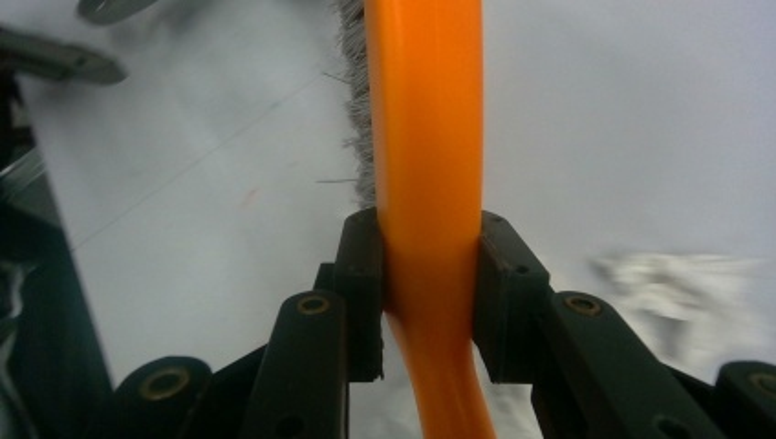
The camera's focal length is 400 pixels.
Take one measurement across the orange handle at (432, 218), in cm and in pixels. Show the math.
Actual size ≈ 2.3 cm
Edge pixels: (380, 220), (481, 217)
Apparent size = sqrt((481 - 380)^2 + (220 - 217)^2) = 101 px
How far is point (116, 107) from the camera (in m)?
0.255
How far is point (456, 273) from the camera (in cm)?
8.8
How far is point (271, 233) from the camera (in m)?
0.212
